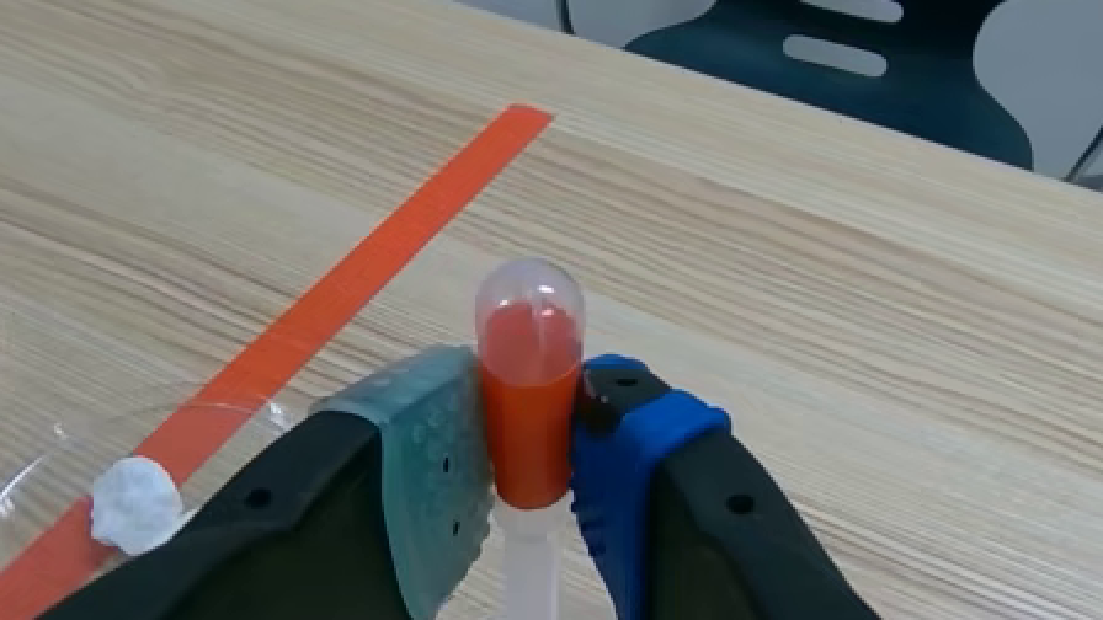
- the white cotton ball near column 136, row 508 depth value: 9.4 in
